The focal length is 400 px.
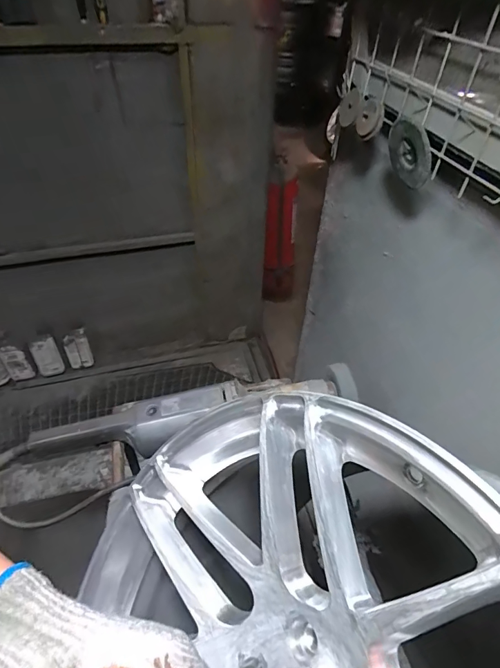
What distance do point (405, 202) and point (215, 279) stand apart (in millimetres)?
999

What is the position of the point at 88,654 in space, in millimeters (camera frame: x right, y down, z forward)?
(-85, 169, 209)

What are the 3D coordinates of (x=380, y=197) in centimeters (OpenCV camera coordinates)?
(22.6, -23.5, 68.3)

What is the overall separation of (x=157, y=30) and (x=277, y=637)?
48.65 inches

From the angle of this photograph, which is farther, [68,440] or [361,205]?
[361,205]

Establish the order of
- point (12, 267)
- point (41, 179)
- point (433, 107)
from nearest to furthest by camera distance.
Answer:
point (433, 107), point (41, 179), point (12, 267)

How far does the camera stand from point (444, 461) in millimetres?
246

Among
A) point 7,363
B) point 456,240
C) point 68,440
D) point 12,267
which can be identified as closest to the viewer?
point 456,240

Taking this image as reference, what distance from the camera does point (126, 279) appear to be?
55.32 inches

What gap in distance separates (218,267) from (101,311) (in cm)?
46.1

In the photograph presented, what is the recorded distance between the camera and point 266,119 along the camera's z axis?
1.225m

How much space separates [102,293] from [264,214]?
652 mm

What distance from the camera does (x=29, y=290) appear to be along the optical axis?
129.1cm

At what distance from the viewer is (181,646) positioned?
0.796 ft

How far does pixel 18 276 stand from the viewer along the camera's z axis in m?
1.247

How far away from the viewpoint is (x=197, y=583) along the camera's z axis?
40.3 centimetres

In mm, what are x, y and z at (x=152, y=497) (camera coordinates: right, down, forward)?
(-110, 184, 445)

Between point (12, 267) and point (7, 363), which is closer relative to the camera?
point (12, 267)

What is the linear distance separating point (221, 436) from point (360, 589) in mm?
181

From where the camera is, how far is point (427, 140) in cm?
48.1

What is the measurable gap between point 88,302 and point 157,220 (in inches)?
15.32

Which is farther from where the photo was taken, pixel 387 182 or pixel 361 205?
pixel 361 205

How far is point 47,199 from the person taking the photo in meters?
1.123
